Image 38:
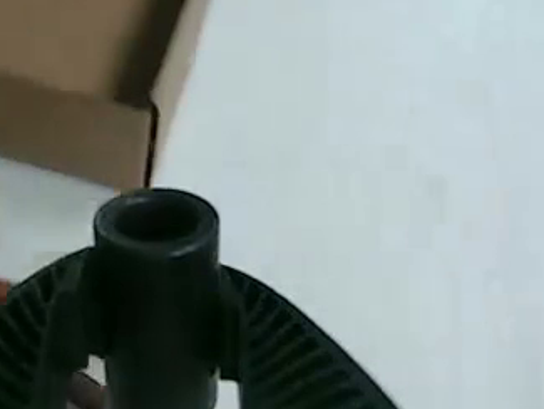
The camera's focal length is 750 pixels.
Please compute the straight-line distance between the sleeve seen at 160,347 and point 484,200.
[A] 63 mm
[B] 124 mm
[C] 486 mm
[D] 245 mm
D
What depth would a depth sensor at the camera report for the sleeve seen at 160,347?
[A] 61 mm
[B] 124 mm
B
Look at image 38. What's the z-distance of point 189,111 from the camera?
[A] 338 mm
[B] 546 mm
A
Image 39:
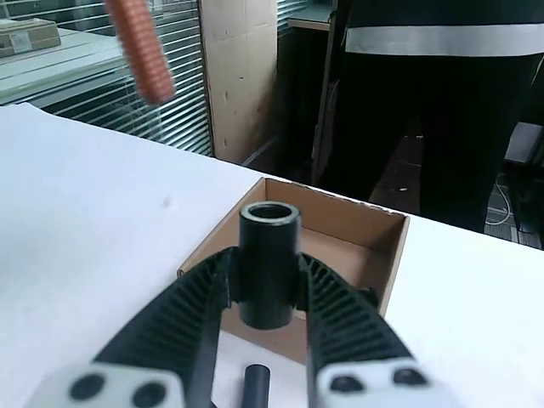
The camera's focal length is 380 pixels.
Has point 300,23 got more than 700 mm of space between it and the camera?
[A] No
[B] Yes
B
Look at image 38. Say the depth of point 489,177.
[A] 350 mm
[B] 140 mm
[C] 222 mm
A
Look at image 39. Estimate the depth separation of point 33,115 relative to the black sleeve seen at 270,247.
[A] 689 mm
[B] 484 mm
B
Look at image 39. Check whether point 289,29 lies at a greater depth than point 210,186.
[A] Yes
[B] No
A
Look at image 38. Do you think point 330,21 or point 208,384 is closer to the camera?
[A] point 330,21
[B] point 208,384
B
